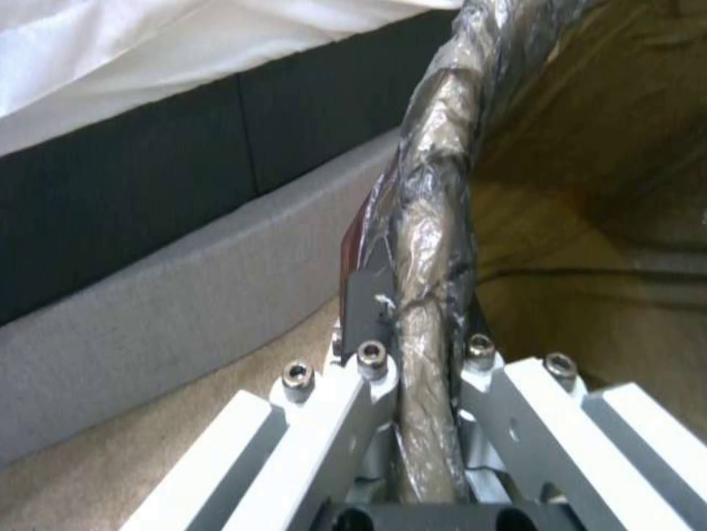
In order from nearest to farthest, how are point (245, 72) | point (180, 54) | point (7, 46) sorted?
point (7, 46) → point (180, 54) → point (245, 72)

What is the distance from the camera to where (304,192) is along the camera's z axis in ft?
1.739

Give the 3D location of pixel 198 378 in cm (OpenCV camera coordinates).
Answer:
(-23.6, 12.9, 54.3)

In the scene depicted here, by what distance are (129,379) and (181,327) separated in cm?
8.7

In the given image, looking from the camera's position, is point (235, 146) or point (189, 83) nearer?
point (189, 83)

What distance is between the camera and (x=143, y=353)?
47.3 centimetres

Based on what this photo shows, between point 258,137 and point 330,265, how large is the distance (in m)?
0.209

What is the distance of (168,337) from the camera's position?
0.481m

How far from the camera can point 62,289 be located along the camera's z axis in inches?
15.04

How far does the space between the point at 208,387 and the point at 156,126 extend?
0.298 m

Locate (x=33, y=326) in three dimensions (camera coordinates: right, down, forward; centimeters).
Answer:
(-34.5, 4.9, 38.1)

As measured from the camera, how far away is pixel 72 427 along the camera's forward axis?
474 mm

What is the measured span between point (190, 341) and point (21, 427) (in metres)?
0.206

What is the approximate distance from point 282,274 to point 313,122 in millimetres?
174

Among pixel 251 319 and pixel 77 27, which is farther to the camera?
pixel 251 319

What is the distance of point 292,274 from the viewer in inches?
22.13

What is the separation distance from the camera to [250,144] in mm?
464

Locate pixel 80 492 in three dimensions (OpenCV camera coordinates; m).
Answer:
(-0.344, 0.214, 0.444)

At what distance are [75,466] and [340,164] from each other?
1.578 ft

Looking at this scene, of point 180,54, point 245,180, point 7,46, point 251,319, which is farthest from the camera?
point 251,319

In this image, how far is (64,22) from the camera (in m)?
0.273

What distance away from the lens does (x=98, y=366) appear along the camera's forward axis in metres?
0.447
